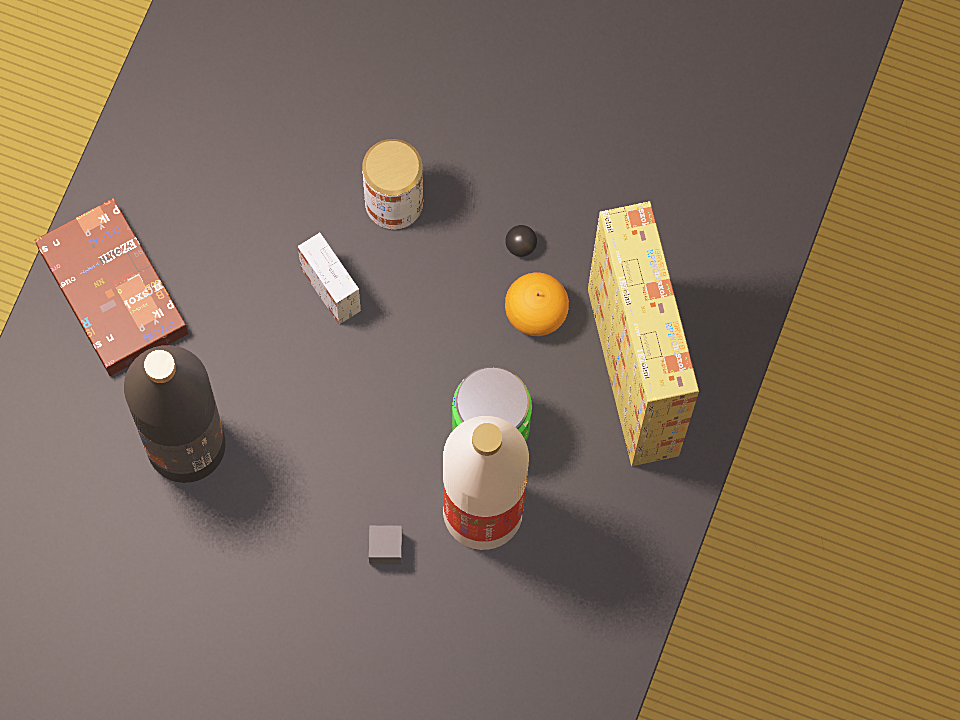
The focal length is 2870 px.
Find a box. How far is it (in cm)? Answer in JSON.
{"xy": [111, 286], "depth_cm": 319.4}
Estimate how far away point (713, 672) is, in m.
3.98
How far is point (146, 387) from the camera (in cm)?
291.4
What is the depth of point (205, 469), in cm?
314.4
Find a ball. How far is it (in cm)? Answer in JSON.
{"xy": [521, 240], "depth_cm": 321.8}
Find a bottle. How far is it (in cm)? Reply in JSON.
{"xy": [175, 413], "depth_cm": 293.4}
